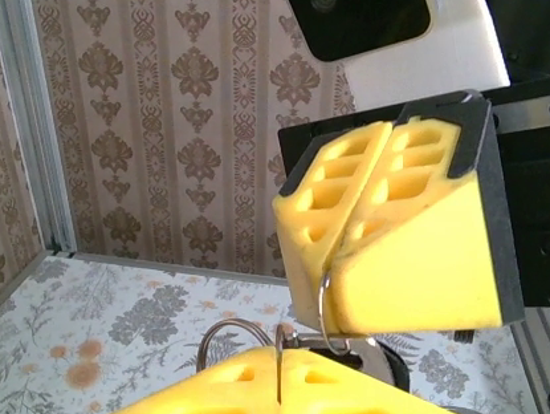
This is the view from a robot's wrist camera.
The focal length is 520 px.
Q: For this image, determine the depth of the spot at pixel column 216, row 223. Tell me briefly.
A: Maybe 83.7 cm.
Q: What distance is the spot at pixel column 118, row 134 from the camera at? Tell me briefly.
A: Looks like 78.6 cm.
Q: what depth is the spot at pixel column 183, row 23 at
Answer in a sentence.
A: That's 68.4 cm.
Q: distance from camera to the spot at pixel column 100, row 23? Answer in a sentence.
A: It's 70.1 cm away.
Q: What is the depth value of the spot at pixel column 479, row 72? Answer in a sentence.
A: It's roughly 16.6 cm from the lens.
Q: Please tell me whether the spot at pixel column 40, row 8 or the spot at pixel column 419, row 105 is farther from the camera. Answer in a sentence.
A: The spot at pixel column 40, row 8 is deeper.
